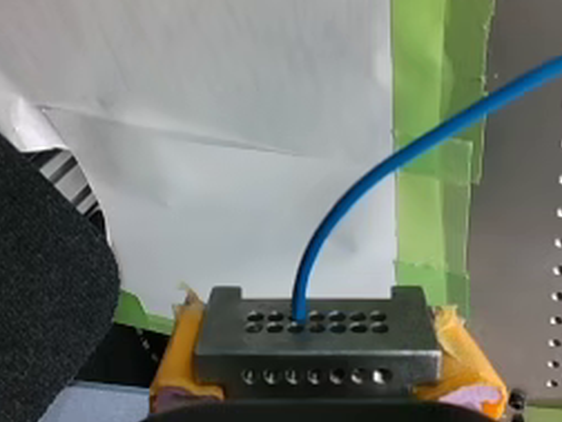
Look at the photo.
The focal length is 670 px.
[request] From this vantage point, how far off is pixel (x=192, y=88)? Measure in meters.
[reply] The depth is 0.390 meters.
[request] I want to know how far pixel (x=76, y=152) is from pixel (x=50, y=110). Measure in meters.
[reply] Just about 0.037 meters.
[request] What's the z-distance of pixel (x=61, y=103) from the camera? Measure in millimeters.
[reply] About 470 millimeters from the camera.
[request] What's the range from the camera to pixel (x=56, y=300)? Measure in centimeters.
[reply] 51.6 centimeters from the camera.
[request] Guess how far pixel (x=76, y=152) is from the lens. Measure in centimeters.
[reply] About 50.3 centimeters.
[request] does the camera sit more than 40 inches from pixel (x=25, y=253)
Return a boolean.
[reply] false
